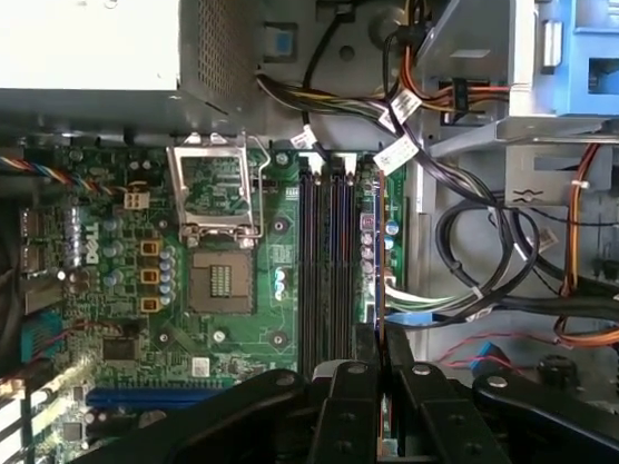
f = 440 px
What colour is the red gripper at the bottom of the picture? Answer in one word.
Black

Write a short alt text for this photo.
A black gripper reaches over the open inside of a computer case, with a circuit board and bundles of cables in view.

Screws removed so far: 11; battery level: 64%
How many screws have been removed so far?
11 screws

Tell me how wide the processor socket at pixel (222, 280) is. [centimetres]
4.1 centimeters.

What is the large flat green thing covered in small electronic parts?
A computer motherboard

